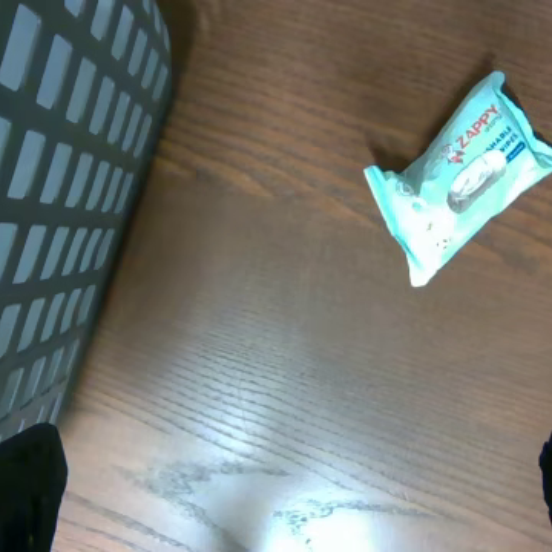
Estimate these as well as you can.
Along the gripper's forward direction, how far do the fingertips have left to the packet? A rough figure will do.
About 23 cm

Based on this wrist cam shot, is the packet left of where the TCP is now?
No

